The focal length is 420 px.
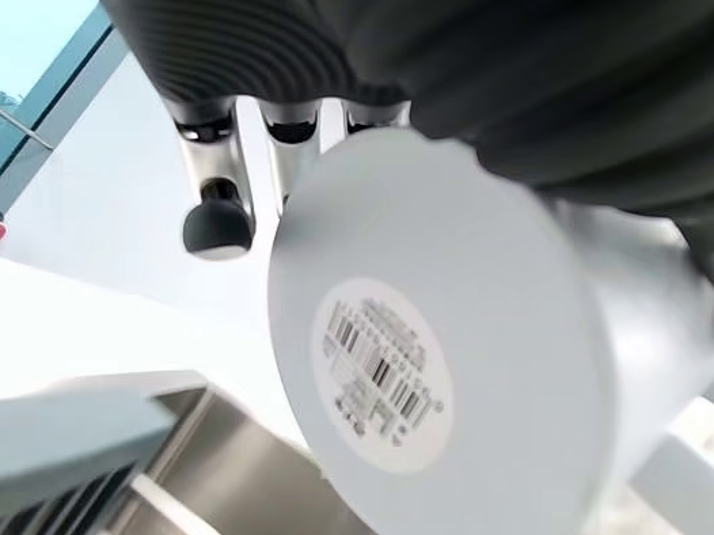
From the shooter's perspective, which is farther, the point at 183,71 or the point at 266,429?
the point at 266,429

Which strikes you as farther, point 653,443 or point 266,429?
point 266,429

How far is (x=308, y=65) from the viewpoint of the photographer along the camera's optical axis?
75 mm

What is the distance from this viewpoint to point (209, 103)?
0.320 feet

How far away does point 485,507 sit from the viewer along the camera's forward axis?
76mm

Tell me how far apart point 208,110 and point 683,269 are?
0.334ft

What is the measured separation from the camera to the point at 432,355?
3.13 inches

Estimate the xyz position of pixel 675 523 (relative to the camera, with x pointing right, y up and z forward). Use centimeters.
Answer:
(6.9, -5.5, 8.6)

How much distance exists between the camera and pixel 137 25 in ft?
0.230

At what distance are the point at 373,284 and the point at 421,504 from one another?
0.049 meters

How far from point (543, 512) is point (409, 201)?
5.9 cm

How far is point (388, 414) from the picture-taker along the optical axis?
9.2 cm

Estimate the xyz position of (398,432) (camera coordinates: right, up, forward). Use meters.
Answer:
(0.009, -0.036, 0.091)

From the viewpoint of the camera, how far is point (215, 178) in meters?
0.122

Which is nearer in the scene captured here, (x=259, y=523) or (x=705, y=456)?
(x=705, y=456)

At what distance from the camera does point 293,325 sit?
0.383ft

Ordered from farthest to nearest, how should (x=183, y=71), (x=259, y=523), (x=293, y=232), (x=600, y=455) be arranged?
(x=259, y=523) > (x=293, y=232) > (x=183, y=71) > (x=600, y=455)

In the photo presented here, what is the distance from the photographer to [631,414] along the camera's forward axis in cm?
6.0

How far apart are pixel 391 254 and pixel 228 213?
0.182ft

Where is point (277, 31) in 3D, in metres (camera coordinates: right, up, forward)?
(-0.012, 0.035, 0.066)

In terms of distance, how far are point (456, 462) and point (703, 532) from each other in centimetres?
5.6

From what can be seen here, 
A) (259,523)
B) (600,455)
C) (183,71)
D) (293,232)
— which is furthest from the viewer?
(259,523)

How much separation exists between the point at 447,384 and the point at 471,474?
18mm
